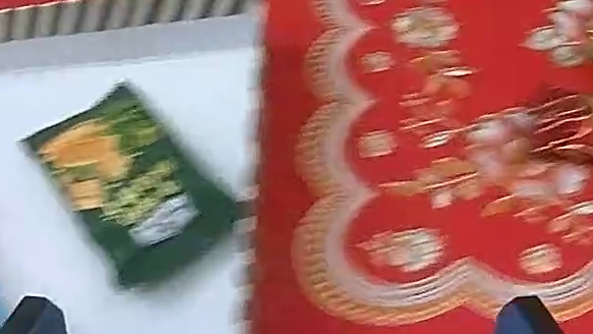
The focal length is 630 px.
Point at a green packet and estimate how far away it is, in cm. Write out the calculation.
Position in the image: (133, 186)
Opposite edges: (78, 224), (189, 149)
Size in pixels = √((189 - 78)² + (224 - 149)²) = 134 px
Actual size ≈ 4.9 cm
Distance = focal length × actual size / size in pixels = 630 × 4.9 / 134 = 23.0 cm
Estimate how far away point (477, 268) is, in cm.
20.0
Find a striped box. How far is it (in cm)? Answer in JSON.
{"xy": [45, 16], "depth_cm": 26.3}
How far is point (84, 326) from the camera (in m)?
0.200
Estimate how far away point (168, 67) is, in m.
0.273
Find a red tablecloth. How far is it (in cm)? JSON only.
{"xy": [386, 181], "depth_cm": 22.7}
